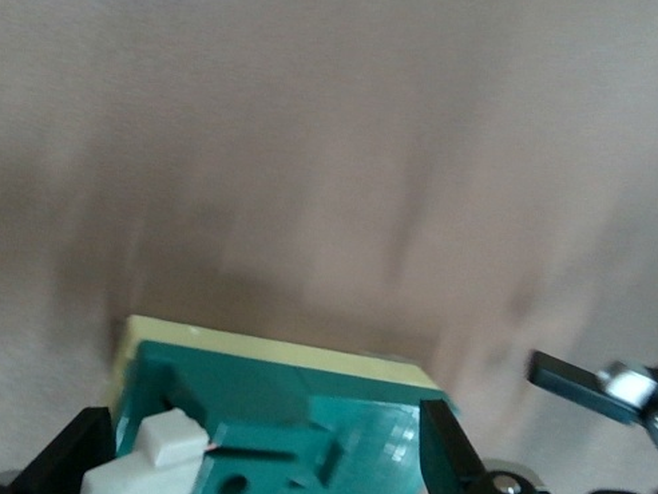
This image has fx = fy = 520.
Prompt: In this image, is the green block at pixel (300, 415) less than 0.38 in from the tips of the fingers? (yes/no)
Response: no

